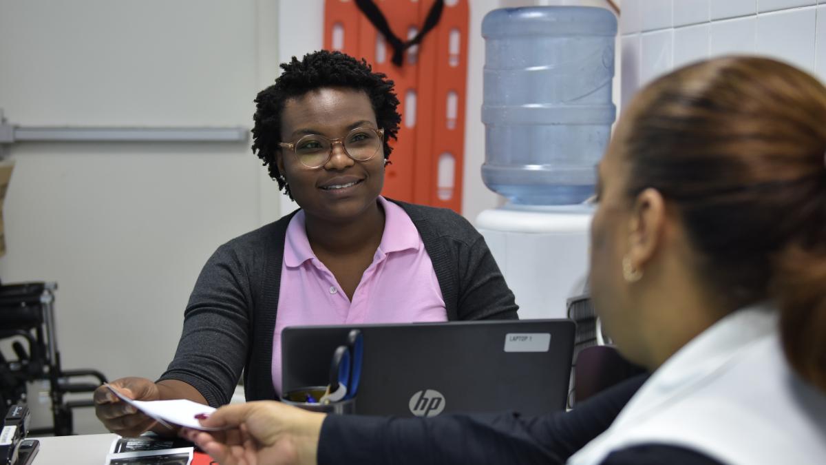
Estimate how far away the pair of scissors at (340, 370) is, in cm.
113.5
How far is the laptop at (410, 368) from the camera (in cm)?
118.2
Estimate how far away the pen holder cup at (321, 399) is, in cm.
116.0
